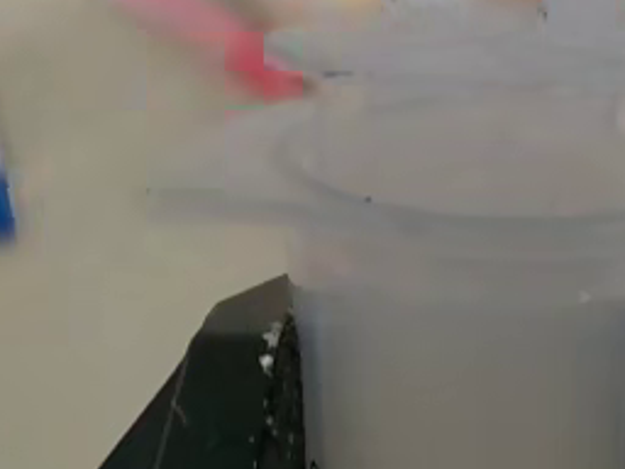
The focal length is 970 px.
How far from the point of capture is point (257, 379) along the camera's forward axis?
7.7cm

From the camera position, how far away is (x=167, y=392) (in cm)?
7.6

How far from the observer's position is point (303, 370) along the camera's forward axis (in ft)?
0.278

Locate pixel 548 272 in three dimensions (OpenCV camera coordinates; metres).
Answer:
(0.018, 0.003, 0.071)

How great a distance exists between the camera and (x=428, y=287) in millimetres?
73

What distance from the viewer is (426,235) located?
73 millimetres

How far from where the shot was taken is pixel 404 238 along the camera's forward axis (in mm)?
73

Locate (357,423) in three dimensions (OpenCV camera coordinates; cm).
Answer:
(0.4, 1.6, 8.1)

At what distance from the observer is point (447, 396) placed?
7.6 centimetres

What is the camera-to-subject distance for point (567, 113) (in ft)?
0.236

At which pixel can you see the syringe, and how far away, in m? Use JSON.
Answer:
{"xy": [494, 450], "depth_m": 0.076}
